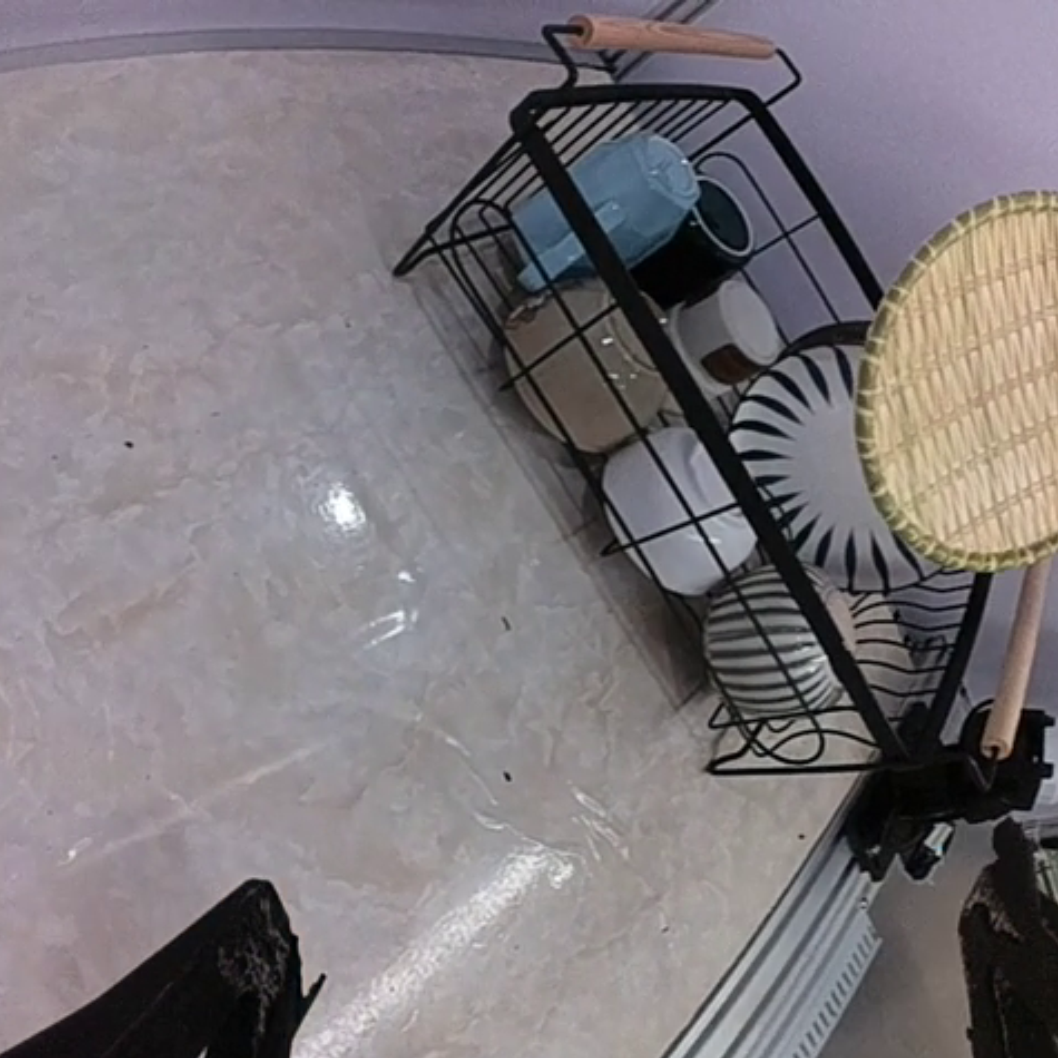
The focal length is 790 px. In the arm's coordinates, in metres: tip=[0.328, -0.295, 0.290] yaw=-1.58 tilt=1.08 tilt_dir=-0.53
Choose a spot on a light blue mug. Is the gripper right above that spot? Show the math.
Light blue mug: at (640, 188)
Going straight down, the gripper lands at: (182, 859)
Error right in the image ≈ 0.159 m
Error up in the image ≈ 0.377 m
Image right, in the arm's axes = (cos(yaw), sin(yaw)) = (cos(-1.58), sin(-1.58)) = (-0.009, -1.000)
Image up, in the arm's axes = (-sin(yaw), cos(yaw)) = (1.000, -0.009)
Move = error right * image right + error up * image up = 0.159 * (-0.009, -1.000) + 0.377 * (1.000, -0.009) = (0.376, -0.162) m
Target = tip + move = (0.328, -0.295) + (0.376, -0.162) = (0.704, -0.457) m
Distance to move = sqrt(0.376^2 + (-0.162)^2) = 0.409 m
Lined up (within 0.02 m)? 0.409 >= 0.02, so no
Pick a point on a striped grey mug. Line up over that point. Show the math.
Striped grey mug: at (769, 662)
Going straight down, the gripper lands at: (182, 859)
Error right in the image ≈ 0.286 m
Error up in the image ≈ 0.120 m
Image right, in the arm's axes = (cos(yaw), sin(yaw)) = (cos(-1.58), sin(-1.58)) = (-0.009, -1.000)
Image up, in the arm's axes = (-sin(yaw), cos(yaw)) = (1.000, -0.009)
Move = error right * image right + error up * image up = 0.286 * (-0.009, -1.000) + 0.120 * (1.000, -0.009) = (0.117, -0.287) m
Target = tip + move = (0.328, -0.295) + (0.117, -0.287) = (0.445, -0.582) m
Distance to move = sqrt(0.117^2 + (-0.287)^2) = 0.310 m
Lined up already (within 0.02 m)? 0.310 >= 0.02, so no
